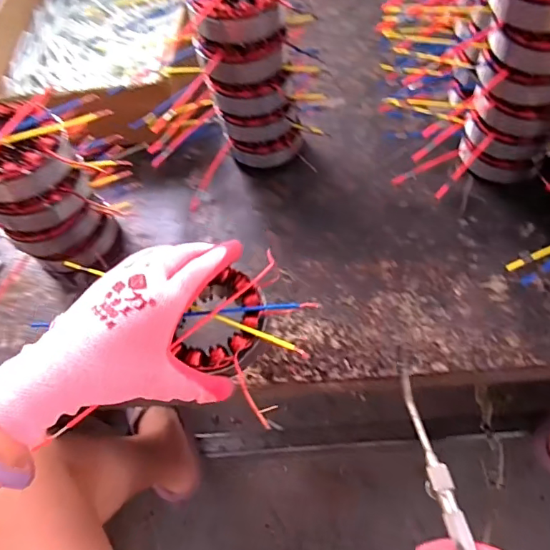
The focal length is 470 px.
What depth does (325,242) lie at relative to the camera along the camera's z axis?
48.0 centimetres

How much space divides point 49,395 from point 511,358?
356mm

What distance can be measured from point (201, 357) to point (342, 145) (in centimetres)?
31.4

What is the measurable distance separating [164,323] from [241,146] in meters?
0.269

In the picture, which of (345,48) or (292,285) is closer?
(292,285)

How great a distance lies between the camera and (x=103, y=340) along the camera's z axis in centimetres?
29.3

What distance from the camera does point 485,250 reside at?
1.493 feet

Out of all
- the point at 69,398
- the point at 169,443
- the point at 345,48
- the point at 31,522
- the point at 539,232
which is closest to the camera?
the point at 69,398

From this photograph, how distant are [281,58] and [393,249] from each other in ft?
0.711

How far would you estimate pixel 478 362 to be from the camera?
404 mm

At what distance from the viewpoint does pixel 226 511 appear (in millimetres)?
889

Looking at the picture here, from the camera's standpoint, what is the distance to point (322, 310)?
0.440 meters

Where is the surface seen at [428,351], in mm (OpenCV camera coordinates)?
(137, 67, 412)

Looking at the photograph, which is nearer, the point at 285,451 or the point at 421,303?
the point at 421,303

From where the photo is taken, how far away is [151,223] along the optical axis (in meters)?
0.518

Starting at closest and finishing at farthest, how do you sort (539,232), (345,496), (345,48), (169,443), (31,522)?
1. (31,522)
2. (539,232)
3. (345,48)
4. (169,443)
5. (345,496)

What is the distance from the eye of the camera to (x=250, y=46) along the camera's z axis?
0.400 m

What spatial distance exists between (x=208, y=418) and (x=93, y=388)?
0.680 m

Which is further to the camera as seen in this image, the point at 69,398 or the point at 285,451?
the point at 285,451

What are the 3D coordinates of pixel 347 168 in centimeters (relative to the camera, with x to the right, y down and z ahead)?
(8.3, -12.2, 51.9)

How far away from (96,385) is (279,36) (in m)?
0.327

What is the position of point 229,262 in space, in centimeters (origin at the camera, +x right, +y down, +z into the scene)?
(-3.4, -1.0, 35.3)

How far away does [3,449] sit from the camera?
278 millimetres
